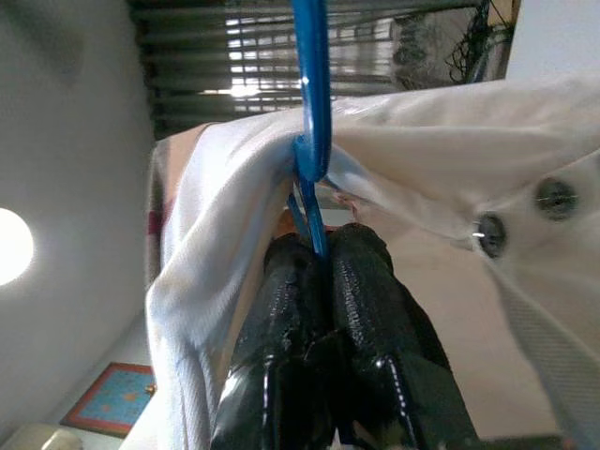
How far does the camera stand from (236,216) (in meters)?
0.093

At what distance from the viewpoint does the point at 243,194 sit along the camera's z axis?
93 millimetres

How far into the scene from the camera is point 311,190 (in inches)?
3.45

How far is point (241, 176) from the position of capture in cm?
9.3

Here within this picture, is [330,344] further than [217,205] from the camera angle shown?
No

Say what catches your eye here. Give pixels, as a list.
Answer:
- blue hanger [309,112]

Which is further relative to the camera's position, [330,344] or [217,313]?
[217,313]

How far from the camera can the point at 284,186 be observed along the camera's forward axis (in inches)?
3.82

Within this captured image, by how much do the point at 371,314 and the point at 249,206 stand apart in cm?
4.4

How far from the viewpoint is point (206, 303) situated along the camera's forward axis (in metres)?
0.090

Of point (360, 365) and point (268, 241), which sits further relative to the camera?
point (268, 241)

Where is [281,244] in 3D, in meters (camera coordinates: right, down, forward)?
(-0.005, 0.005, 0.084)

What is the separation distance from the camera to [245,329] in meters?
0.065

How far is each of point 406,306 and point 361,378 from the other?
0.050 ft

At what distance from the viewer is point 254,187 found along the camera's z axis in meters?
0.095

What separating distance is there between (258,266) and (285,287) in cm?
2.5

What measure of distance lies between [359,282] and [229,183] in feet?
0.138

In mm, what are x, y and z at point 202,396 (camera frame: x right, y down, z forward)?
(-23, 39, 83)
